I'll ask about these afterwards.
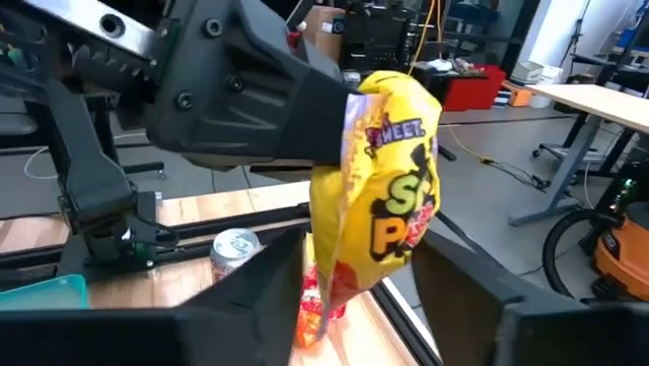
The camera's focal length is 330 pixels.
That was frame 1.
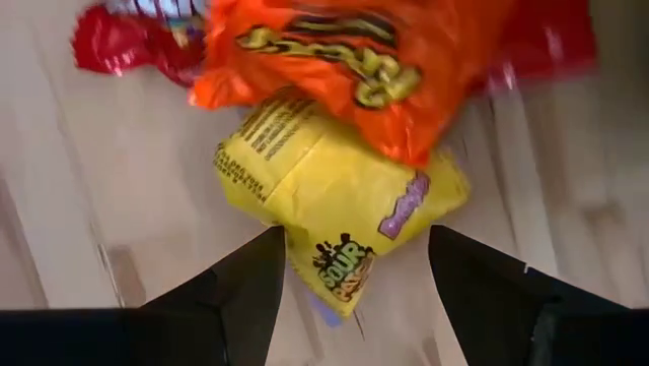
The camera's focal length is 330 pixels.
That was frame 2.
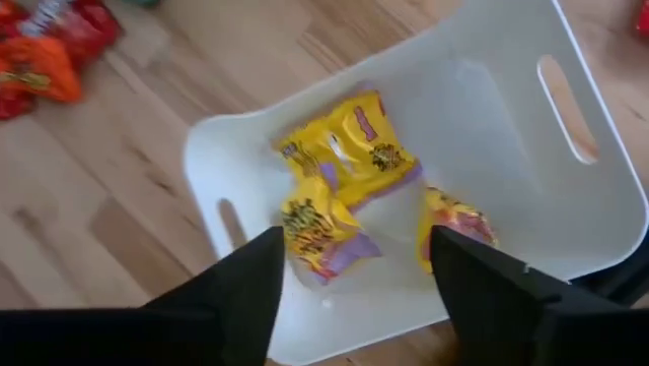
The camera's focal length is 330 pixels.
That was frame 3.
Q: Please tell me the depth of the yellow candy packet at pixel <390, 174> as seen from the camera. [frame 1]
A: It's 8.3 cm away.
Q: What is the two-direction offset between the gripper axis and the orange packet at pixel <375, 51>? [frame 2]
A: 0.2 cm to the right and 5.8 cm up in the gripper frame.
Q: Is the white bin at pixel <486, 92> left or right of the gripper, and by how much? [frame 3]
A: Best guess: 9.5 cm to the right.
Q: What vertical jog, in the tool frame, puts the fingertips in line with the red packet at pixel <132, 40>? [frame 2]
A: Just 6.2 cm up.
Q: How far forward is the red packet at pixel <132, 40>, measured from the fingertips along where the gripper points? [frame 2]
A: Looks like 3.2 cm.
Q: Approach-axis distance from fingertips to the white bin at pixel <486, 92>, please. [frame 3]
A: The white bin at pixel <486, 92>: 13.2 cm.
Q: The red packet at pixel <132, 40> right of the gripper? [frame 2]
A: no
